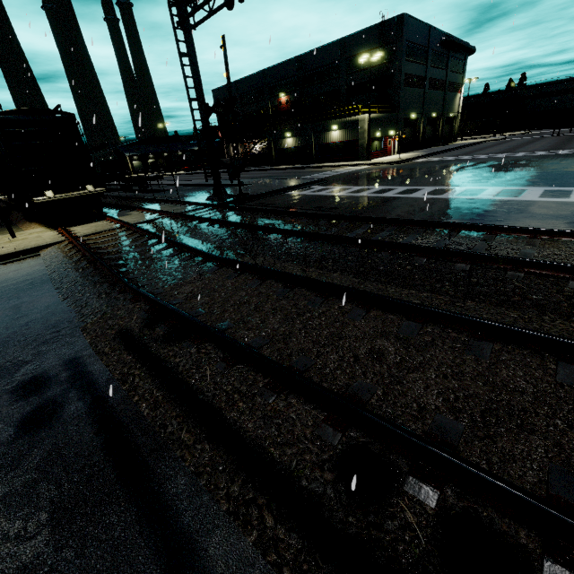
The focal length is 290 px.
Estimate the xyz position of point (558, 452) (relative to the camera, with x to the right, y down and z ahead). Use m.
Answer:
(2.16, 1.32, 2.29)

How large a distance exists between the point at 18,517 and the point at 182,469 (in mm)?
1379

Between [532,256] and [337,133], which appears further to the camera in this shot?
[337,133]

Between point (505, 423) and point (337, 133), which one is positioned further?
point (337, 133)

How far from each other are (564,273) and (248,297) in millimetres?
5333

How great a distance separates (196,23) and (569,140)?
139 feet

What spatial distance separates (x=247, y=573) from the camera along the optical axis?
1985 millimetres

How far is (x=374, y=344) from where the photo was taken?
149 inches

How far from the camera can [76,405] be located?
11.8 feet

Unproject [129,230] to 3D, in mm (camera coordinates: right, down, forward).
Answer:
(-6603, -2351, 12039)

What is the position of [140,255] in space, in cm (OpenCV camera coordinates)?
(-453, -98, 887)

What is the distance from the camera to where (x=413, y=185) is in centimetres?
1620

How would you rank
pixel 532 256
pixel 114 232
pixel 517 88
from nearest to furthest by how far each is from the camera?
pixel 532 256 < pixel 114 232 < pixel 517 88

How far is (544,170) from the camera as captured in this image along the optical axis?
625 inches

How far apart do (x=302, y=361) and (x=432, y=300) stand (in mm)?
2540

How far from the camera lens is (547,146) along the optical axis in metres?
29.1

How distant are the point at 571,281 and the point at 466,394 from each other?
334cm

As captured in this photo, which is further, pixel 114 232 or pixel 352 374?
pixel 114 232

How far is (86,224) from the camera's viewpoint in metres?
14.2

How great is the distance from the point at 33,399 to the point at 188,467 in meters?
2.66

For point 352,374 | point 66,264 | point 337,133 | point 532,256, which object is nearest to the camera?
point 352,374

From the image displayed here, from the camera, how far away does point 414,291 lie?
5105 millimetres

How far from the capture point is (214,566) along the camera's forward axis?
2039 millimetres
